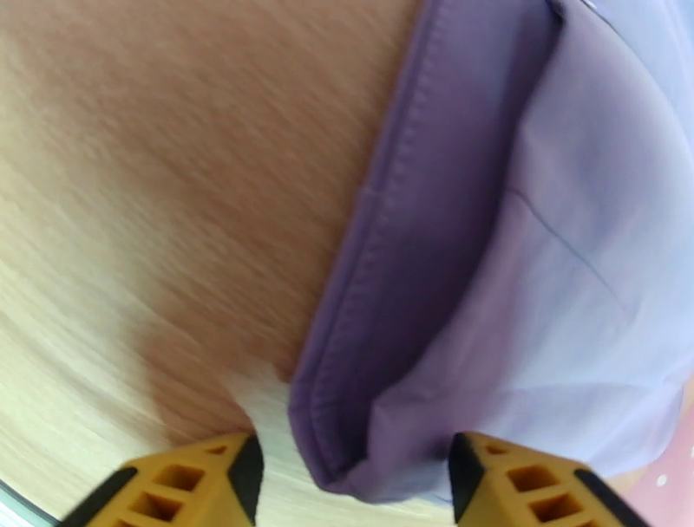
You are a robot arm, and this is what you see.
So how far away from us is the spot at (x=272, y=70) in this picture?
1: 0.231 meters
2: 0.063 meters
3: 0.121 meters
2
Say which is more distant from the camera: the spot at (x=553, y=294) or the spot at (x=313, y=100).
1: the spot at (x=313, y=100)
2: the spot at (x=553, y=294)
2
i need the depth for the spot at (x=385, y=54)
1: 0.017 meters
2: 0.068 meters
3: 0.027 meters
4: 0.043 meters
2
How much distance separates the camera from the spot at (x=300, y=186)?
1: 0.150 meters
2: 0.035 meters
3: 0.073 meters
3
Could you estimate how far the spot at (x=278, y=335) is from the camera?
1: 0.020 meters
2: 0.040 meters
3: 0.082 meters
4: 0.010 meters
3
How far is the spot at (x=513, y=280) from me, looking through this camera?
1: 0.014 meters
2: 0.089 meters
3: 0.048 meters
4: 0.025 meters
2
